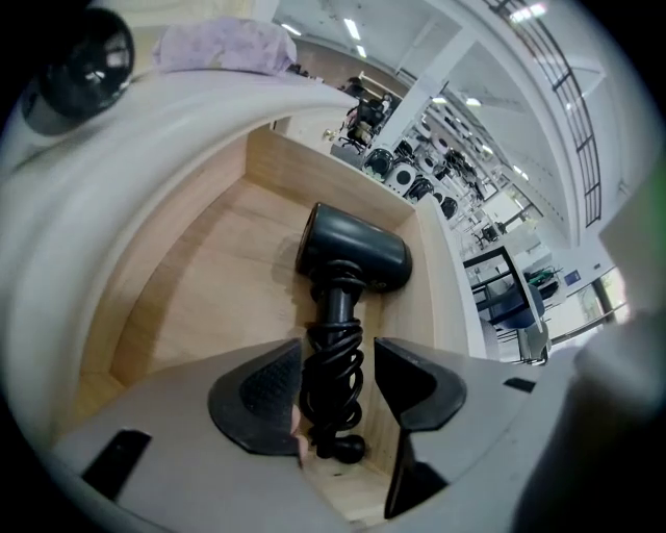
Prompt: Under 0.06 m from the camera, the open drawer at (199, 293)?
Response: no

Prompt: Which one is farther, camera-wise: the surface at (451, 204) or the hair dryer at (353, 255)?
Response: the surface at (451, 204)

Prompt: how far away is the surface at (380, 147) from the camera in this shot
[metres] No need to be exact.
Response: about 1.66 m

